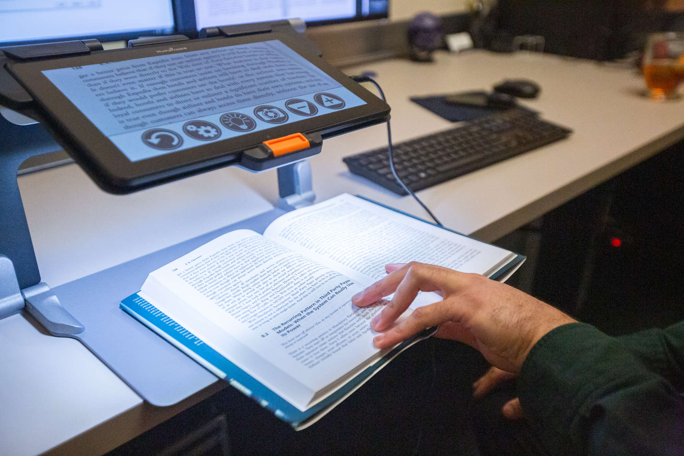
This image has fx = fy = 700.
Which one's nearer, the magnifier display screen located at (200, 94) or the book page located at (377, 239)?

The magnifier display screen.

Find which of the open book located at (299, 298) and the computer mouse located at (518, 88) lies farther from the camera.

The computer mouse.

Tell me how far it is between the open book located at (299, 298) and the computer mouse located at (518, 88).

~70.5 cm.

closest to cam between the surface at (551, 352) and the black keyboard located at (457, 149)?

The surface at (551, 352).

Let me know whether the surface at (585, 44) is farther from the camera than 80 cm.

Yes.

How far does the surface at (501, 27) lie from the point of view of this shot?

~157.4 cm.

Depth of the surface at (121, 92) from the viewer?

~56.0 cm.

